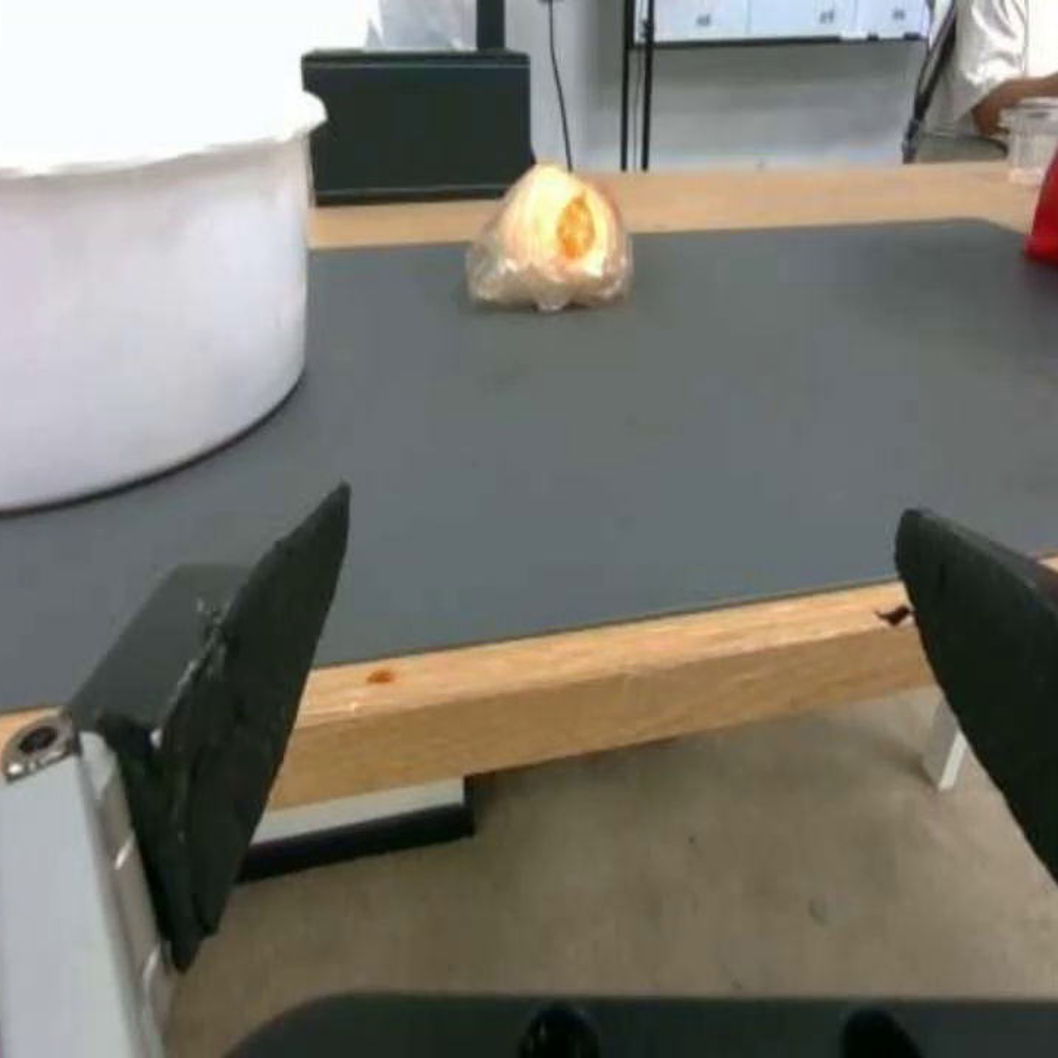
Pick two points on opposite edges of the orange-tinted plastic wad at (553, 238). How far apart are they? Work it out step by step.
Physical size ≈ 9.1 cm
Endpoints: (484, 228), (630, 250)
Size in the image = √((630 - 484)² + (250 - 228)²) = 148 px
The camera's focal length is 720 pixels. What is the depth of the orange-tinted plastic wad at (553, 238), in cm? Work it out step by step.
Depth = focal length · physical size / size in the image = 720 · 9.1 / 148 = 44.3 cm
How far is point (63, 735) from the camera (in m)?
0.079
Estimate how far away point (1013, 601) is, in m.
0.097
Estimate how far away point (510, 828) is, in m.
1.182
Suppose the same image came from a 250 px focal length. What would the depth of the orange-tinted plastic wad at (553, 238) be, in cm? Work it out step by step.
Depth = focal length · physical size / size in the image = 250 · 9.1 / 148 = 15.4 cm
